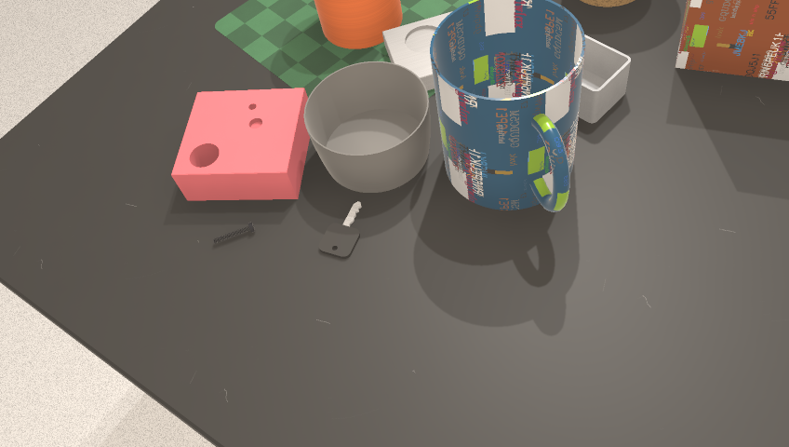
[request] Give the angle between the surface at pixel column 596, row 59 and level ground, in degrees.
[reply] 90
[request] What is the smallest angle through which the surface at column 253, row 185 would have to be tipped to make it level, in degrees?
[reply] 90
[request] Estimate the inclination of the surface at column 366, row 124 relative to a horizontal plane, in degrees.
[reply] 0
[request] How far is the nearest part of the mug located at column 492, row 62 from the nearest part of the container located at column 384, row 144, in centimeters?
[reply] 0.8
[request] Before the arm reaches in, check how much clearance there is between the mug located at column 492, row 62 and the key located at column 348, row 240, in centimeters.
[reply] 6.6
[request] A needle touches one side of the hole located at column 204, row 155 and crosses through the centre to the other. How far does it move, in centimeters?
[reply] 2.3
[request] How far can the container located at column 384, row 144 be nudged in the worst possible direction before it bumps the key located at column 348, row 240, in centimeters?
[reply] 0.9
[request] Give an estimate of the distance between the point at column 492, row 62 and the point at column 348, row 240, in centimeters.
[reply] 16.1
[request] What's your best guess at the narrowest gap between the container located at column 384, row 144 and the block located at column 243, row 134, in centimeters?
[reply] 1.1
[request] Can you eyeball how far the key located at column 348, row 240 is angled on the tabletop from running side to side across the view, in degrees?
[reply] 67
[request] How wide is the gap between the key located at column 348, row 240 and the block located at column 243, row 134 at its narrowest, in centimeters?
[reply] 3.8
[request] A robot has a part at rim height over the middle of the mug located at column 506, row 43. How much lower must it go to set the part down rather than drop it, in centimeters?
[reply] 10.1
